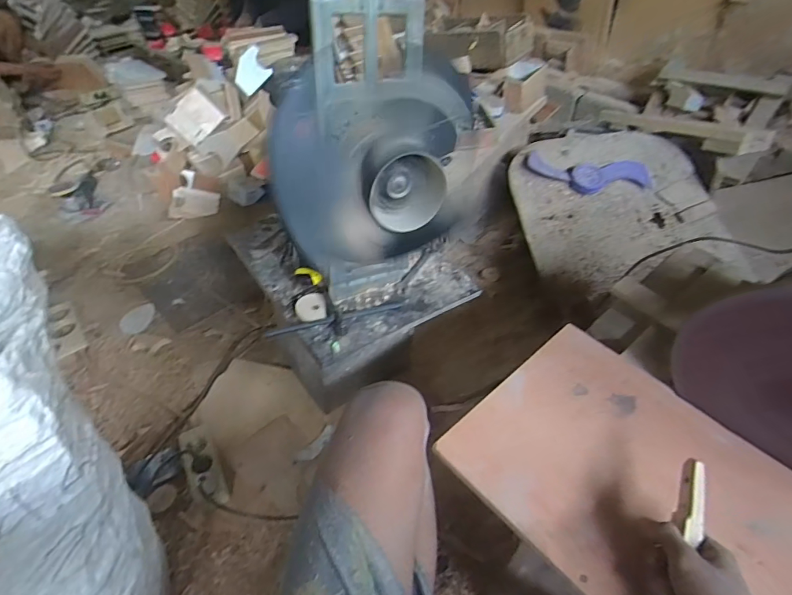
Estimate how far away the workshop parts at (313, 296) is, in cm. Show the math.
Edges: (308, 267), (311, 322)
True span ~ 9.0 cm
Span in pixels = sqrt((311 - 308)**2 + (322 - 267)**2) = 55 px
Focal length ~ 460 px
Depth = focal length * true span / span in pixels = 460 * 9.0 / 55 = 75.3 cm
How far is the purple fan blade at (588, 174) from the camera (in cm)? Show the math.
Edges: (527, 170), (652, 182)
True span ~ 38.6 cm
Span in pixels = sqrt((652 - 527)**2 + (182 - 170)**2) = 126 px
Depth = focal length * true span / span in pixels = 460 * 38.6 / 126 = 140.9 cm
